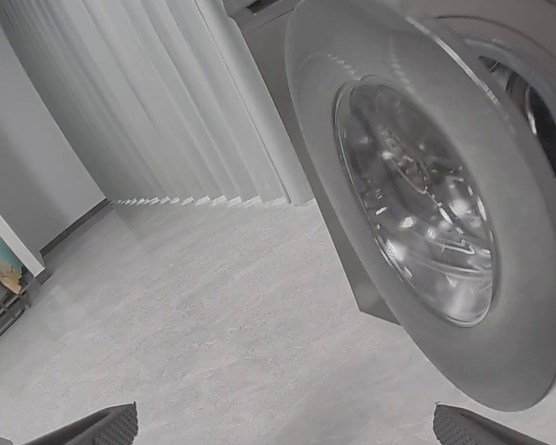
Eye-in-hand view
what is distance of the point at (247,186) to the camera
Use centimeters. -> 174 cm
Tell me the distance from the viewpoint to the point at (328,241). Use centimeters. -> 119 cm
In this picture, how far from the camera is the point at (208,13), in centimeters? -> 110 cm
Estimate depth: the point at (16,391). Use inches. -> 48 in
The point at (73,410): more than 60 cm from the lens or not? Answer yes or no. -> yes
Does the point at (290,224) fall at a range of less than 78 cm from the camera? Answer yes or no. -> no
